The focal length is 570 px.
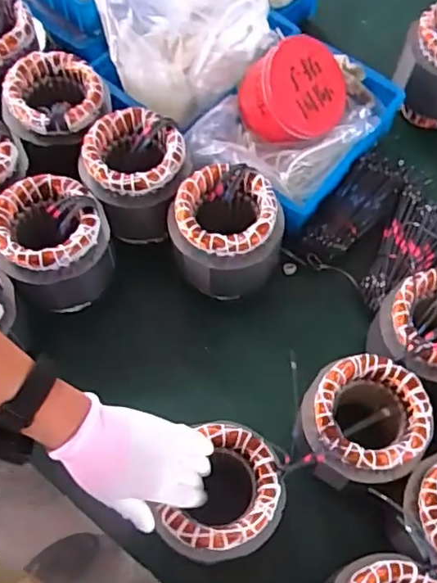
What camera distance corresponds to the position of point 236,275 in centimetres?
76.5

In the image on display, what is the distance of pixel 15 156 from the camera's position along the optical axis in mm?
813

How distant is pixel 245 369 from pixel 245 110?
1.261ft

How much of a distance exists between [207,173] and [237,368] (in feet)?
0.865

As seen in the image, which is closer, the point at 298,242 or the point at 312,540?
the point at 312,540

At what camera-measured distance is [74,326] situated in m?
0.825

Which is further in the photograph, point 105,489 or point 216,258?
point 216,258

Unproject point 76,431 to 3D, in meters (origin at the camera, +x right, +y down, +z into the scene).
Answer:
(-0.130, 0.129, 0.518)

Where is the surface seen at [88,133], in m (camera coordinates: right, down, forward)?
(-0.176, -0.211, 0.831)

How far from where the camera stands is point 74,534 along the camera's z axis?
1.408m

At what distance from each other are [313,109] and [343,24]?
366 mm

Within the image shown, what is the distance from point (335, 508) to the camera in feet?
2.204

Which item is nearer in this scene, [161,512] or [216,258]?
[161,512]

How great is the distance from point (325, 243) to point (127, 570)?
1020mm

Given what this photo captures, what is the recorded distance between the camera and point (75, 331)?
82.3 centimetres

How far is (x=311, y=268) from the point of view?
869 mm

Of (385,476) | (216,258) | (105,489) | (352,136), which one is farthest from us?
(352,136)

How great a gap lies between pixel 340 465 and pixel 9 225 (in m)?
0.511

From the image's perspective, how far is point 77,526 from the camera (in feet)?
4.653

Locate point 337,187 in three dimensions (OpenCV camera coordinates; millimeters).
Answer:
(184, -155, 902)

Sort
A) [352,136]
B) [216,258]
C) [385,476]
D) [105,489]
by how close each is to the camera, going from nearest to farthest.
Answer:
[105,489], [385,476], [216,258], [352,136]

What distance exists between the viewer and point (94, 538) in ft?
4.629

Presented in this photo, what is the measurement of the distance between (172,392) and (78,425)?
25.5 centimetres
